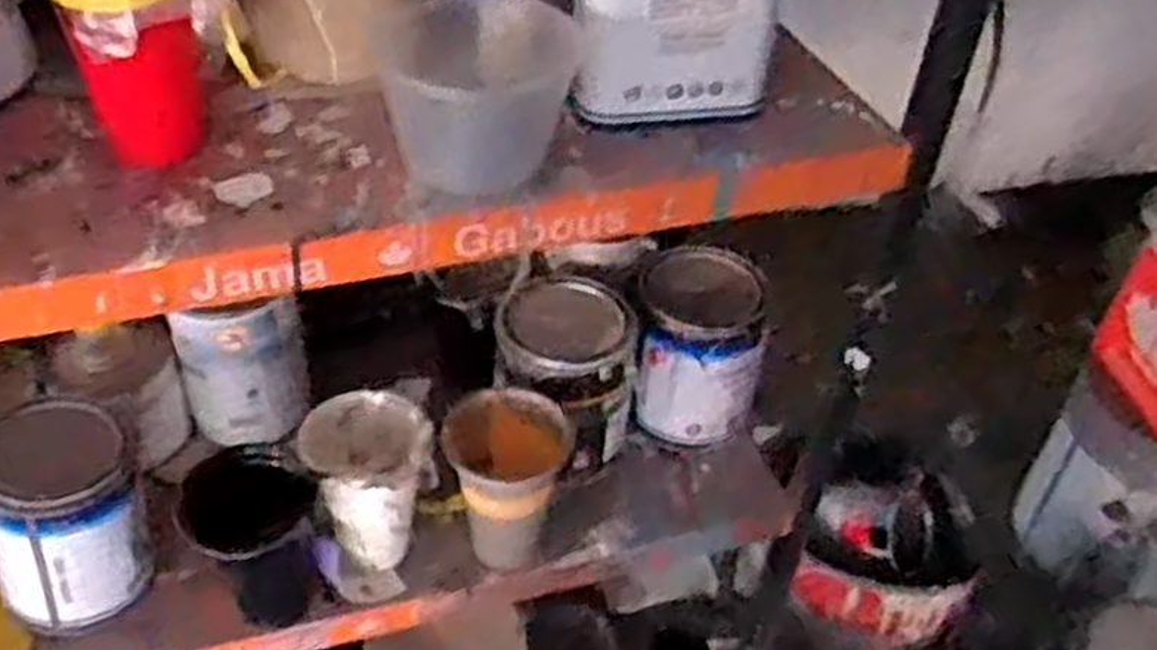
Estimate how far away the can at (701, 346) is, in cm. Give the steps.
Edge pixels: (704, 245), (701, 447)
Real size: about 16.5 cm
Apparent size = sqrt((704 - 701)^2 + (447 - 245)^2) = 202 px
Focal length: about 1150 px
Distance = focal length * real size / apparent size = 1150 * 16.5 / 202 = 93.9 cm
